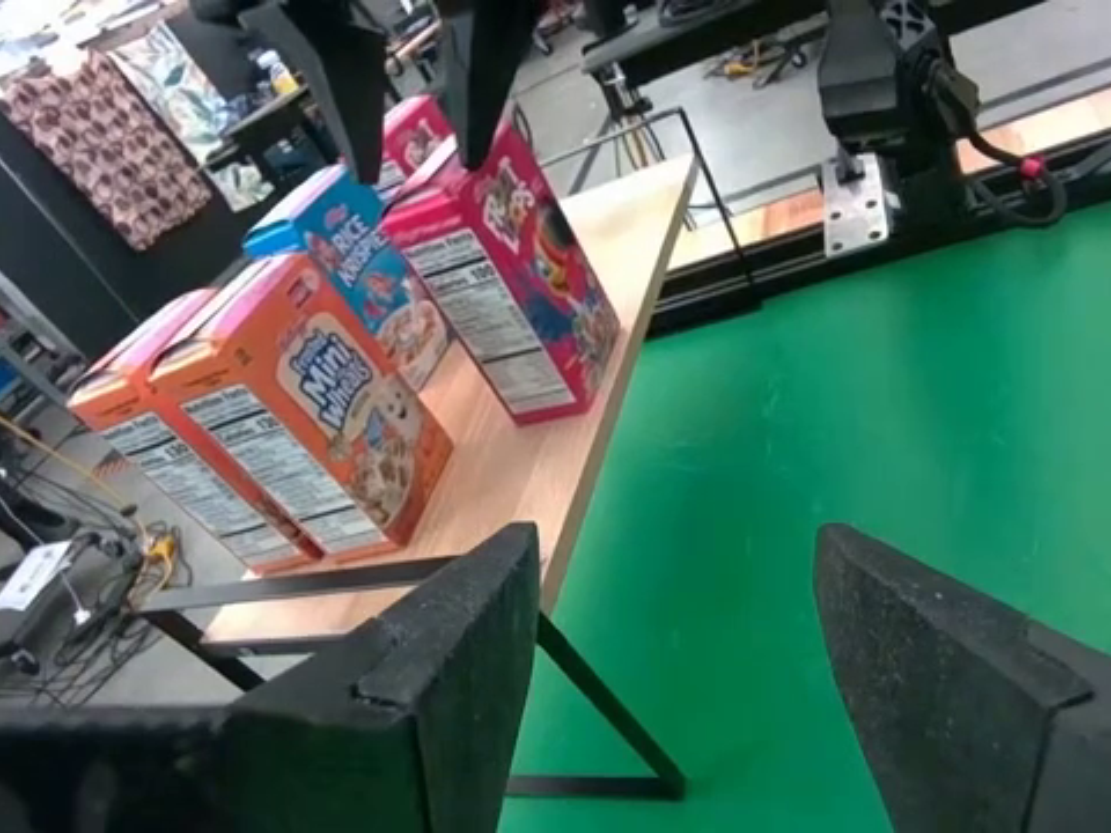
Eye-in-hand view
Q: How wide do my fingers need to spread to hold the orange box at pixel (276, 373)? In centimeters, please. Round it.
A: Approximately 8 cm.
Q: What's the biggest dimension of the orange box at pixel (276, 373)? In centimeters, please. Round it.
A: Roughly 13 cm at its longest.
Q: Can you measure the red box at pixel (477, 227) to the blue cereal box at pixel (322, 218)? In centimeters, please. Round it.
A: Roughly 16 cm.
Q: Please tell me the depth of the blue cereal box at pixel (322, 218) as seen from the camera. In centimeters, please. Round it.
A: About 41 cm from the camera.
